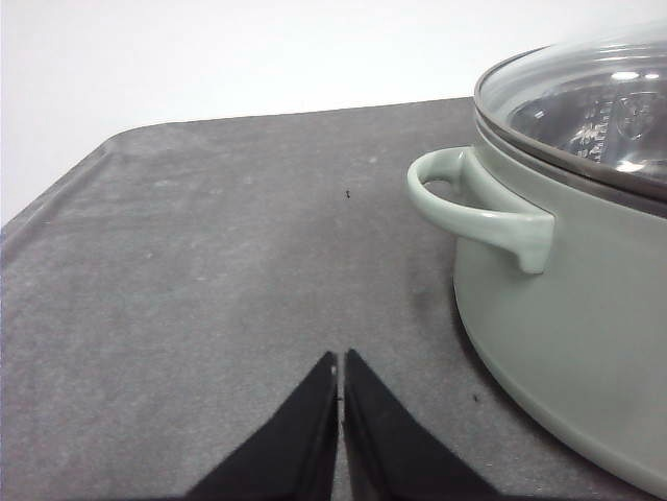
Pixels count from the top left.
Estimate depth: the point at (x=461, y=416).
About 24.9cm.
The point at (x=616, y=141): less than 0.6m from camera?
yep
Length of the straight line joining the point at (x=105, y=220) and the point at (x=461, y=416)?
Around 39.8cm.
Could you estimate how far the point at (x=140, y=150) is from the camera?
Around 66.2cm.
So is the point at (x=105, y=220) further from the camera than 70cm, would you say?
nope
